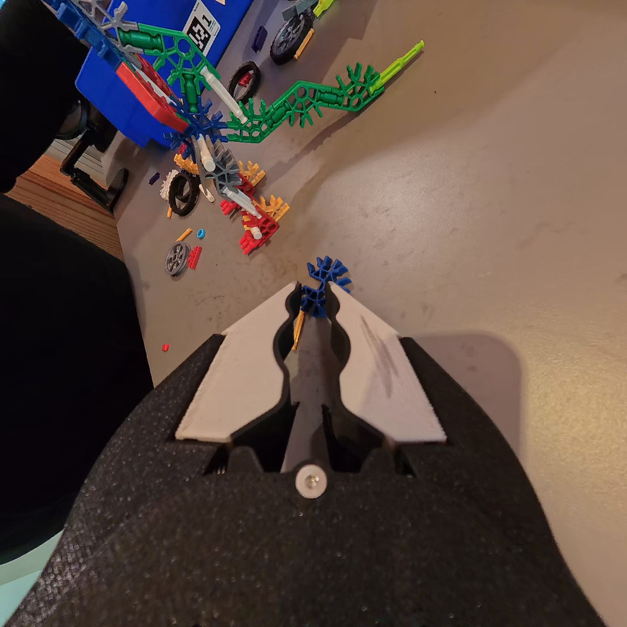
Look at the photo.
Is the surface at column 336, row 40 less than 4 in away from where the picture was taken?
No.
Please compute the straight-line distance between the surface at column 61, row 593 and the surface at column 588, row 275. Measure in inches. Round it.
Approximately 6 in.
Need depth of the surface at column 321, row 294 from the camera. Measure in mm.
Approximately 160 mm.
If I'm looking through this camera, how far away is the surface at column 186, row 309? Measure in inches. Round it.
Approximately 10 in.
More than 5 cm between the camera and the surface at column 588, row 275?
Yes.
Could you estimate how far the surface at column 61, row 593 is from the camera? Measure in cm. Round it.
Approximately 4 cm.
